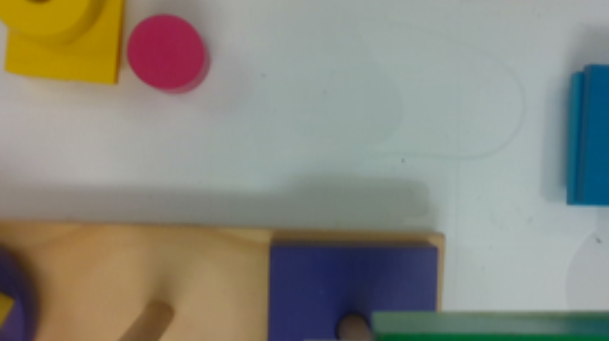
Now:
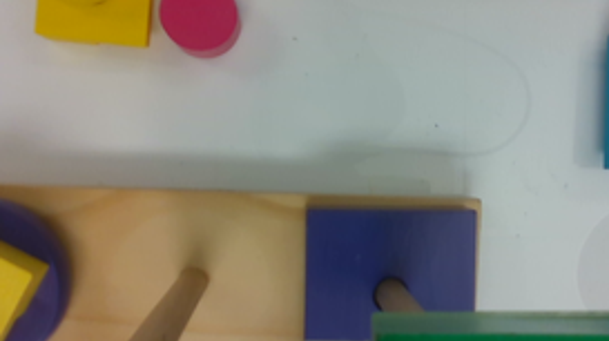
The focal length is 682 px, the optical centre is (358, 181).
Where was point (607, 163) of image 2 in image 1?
[570, 199]
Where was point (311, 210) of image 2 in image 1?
[274, 246]
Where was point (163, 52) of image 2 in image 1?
[133, 88]
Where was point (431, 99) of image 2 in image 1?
[398, 134]
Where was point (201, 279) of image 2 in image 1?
[166, 313]
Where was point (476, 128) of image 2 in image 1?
[442, 163]
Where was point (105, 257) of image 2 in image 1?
[72, 290]
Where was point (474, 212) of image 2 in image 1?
[435, 249]
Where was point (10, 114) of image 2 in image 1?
out of view
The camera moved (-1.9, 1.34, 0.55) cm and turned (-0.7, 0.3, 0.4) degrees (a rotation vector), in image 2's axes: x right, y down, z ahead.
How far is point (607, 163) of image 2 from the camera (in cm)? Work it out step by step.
Match in image 1: (570, 199)
Lens distortion: small
Corrected for the turn = (570, 199) rotated by (0.7, -0.3, -0.4) degrees = (566, 189)
Disparity in x = 566 - 607 = -41 px
Pixels from centre = 566 - 358 = 208 px
Depth = (focal length * move right - pixels from centre * move ahead) / disparity = (682 * (-1.9) - 208 * 0.55) / (-41) = (-1295.8 - 114.4) / (-41) = -1410.2 / (-41) = 34.4 cm
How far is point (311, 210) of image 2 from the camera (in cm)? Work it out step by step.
Match in image 1: (274, 246)
Lens distortion: small
Corrected for the turn = (274, 246) rotated by (0.7, -0.3, -0.4) degrees = (271, 238)
Disparity in x = 271 - 311 = -40 px
Pixels from centre = 271 - 358 = -87 px
Depth = (focal length * move right - pixels from centre * move ahead) / disparity = (682 * (-1.9) - (-87) * 0.55) / (-40) = (-1295.8 - (-47.85)) / (-40) = -1247.95 / (-40) = 31.2 cm
